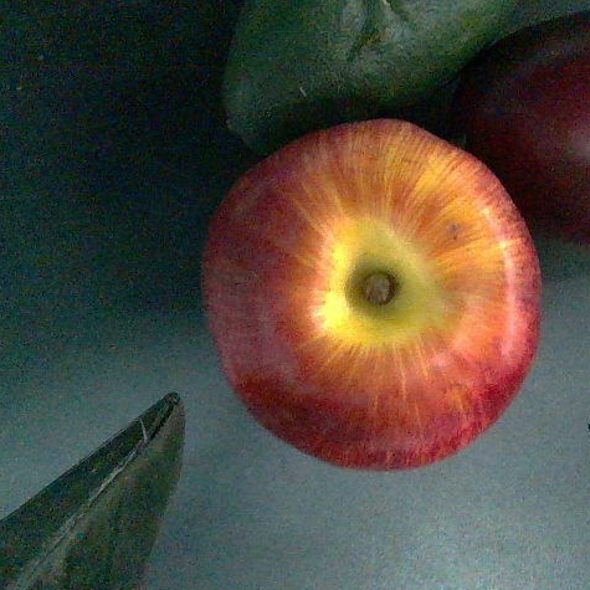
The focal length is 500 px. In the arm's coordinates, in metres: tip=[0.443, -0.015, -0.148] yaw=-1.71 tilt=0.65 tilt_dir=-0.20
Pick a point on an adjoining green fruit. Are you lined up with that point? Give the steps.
Adjoining green fruit: pixel (348, 50)
Spot straight below the gripper: (385, 414)
Error right in the image ≈ -0.009 m
Error up in the image ≈ 0.083 m
Image right, in the arm's axes = (cos(yaw), sin(yaw)) = (cos(-1.71), sin(-1.71)) = (-0.139, -0.990)
Image up, in the arm's axes = (-sin(yaw), cos(yaw)) = (0.990, -0.139)
Move = error right × image right + error up × image up = -0.009 × (-0.139, -0.990) + 0.083 × (0.990, -0.139) = (0.083, -0.003) m
New position = tip + move = (0.443, -0.015) + (0.083, -0.003) = (0.526, -0.018) m
Length of the move = √(0.083² + (-0.003)²) = 0.083 m
Lined up (within 0.02 m)? 0.083 ≥ 0.02, so no
